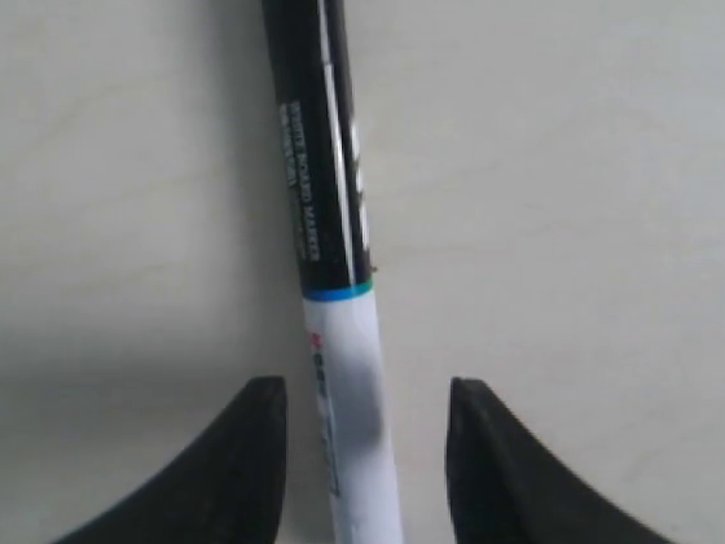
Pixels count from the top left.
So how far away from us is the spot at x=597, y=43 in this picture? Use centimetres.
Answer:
Depth: 12.3 cm.
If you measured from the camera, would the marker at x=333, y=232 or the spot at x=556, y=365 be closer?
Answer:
Should be the marker at x=333, y=232.
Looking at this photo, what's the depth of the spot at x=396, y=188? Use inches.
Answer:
Roughly 5.1 in from the viewpoint.
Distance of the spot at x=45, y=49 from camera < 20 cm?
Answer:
Yes.
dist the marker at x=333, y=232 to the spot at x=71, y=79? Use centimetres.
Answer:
Estimated: 6.0 cm.
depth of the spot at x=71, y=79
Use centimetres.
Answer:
It's roughly 12.3 cm from the lens.
